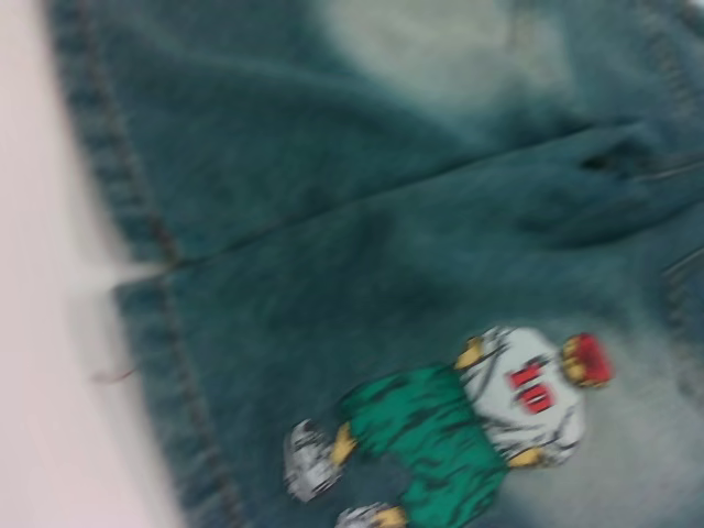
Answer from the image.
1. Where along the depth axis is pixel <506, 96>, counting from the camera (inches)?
13.6 in
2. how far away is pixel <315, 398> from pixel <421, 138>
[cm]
13.4 cm
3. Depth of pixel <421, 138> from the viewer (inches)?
12.1 in
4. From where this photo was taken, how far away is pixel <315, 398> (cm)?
23.8 cm
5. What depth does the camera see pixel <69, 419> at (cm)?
20.3 cm
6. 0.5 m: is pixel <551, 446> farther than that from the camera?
No
